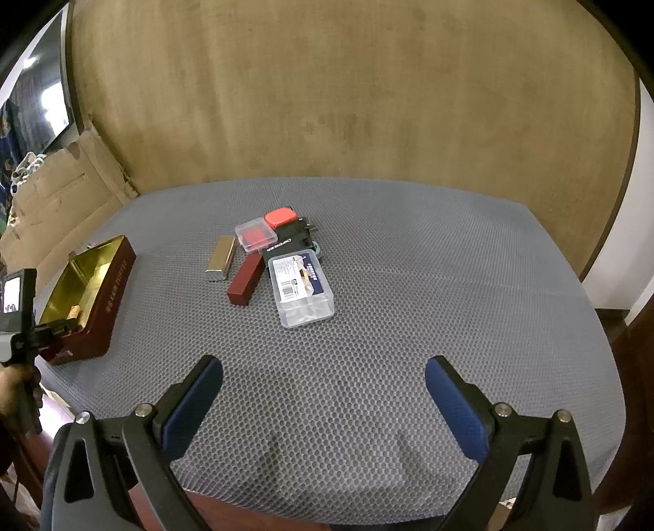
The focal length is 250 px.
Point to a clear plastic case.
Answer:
[303, 284]

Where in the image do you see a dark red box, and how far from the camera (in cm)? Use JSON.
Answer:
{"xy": [245, 280], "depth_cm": 29.3}

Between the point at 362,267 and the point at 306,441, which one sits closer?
the point at 306,441

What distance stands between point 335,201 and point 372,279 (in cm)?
20.9

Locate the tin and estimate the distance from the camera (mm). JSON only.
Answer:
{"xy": [115, 286], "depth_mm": 293}

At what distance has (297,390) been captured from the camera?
21.1 centimetres

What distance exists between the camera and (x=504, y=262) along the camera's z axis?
322 millimetres

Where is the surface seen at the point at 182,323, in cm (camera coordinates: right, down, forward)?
(-16.8, 5.4, 26.7)

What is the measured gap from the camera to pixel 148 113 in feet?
1.456

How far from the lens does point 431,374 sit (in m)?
0.100

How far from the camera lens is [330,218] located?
41.4cm

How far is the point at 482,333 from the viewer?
23.8cm

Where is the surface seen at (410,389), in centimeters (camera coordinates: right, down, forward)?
(8.1, 10.1, 20.4)

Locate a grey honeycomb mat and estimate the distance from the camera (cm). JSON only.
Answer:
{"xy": [409, 306], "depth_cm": 27.4}

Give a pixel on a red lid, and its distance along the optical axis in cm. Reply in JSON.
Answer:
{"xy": [280, 217], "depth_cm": 38.4}

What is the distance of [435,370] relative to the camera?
3.78 inches

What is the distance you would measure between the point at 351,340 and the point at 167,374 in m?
0.202

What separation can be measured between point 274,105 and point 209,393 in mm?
563

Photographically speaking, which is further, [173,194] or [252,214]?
[173,194]

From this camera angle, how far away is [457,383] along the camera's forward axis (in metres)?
0.080

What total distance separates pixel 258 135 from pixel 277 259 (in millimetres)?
387

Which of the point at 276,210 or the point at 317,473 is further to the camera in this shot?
the point at 276,210

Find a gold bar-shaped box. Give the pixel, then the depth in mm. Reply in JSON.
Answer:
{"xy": [221, 259], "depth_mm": 331}
